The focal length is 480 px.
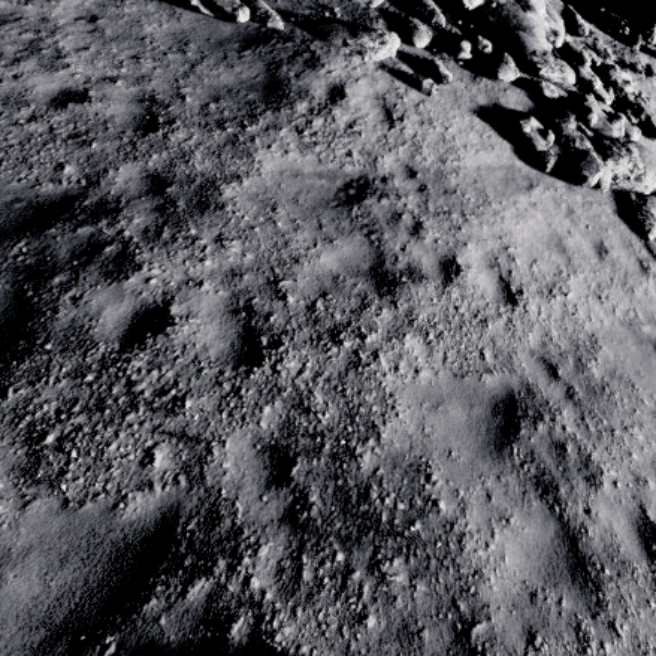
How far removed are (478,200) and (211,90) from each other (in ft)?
15.8

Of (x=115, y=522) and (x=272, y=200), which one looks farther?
(x=272, y=200)

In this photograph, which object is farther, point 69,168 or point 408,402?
point 69,168

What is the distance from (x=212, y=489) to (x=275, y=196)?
4.29 meters

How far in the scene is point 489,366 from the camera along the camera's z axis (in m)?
6.08

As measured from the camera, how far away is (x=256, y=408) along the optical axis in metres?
4.76

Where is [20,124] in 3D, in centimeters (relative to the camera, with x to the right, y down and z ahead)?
(-389, -257, 665)

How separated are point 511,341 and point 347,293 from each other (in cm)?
247

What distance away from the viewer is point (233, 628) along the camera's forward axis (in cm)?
351

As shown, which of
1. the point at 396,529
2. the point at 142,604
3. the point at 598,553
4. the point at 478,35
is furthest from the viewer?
the point at 478,35

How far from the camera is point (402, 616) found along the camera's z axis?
377cm

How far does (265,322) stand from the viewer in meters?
5.48

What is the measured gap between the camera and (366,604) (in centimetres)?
379

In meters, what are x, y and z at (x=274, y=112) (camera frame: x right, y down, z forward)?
(-0.83, -3.49, 8.10)

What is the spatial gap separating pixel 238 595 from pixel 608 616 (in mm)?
3404

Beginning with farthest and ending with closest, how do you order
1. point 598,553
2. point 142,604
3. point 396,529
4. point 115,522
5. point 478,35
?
point 478,35 → point 598,553 → point 396,529 → point 115,522 → point 142,604

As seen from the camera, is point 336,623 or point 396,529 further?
point 396,529

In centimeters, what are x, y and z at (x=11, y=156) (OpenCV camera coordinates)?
(-379, -206, 629)

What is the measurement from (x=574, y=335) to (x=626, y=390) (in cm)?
111

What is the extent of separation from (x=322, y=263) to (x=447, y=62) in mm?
7606

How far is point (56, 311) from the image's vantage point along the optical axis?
4967 millimetres

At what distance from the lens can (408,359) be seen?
5.68 metres

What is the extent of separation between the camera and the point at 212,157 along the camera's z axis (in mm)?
7145
